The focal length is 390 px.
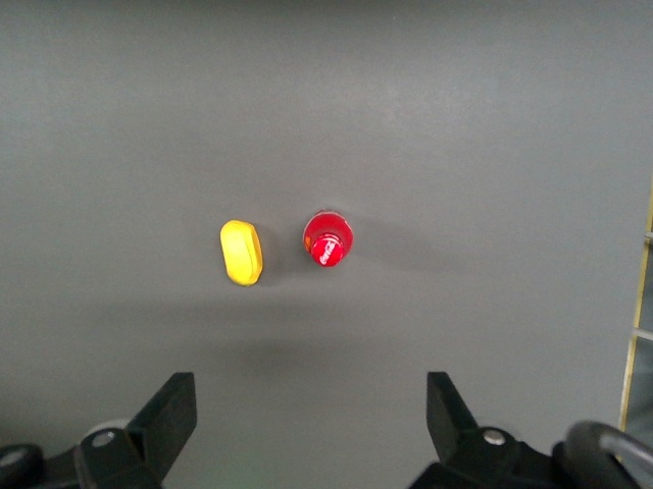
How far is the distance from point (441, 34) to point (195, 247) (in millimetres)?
409

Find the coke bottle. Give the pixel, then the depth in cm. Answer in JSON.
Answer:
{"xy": [329, 239], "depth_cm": 33.4}

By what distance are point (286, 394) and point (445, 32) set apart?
1.694 feet

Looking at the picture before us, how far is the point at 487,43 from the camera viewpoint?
48.2 centimetres

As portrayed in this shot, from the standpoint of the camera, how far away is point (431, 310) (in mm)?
530

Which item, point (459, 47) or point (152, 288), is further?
point (152, 288)

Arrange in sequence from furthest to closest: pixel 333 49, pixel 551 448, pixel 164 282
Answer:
pixel 551 448 > pixel 164 282 > pixel 333 49

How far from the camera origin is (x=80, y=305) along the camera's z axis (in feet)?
1.704

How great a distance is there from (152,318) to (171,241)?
10.8 cm

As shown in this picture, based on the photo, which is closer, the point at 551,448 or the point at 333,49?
the point at 333,49

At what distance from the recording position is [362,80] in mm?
486

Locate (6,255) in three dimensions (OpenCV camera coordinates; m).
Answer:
(-0.423, 0.013, 0.508)

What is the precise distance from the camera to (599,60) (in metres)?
0.487

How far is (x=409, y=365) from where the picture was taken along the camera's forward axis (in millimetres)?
542

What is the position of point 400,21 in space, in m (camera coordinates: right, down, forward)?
(0.085, -0.273, 0.476)

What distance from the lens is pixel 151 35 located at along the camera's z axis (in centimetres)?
47.3

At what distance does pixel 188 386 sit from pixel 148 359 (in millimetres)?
448

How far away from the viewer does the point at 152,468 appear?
0.108 meters
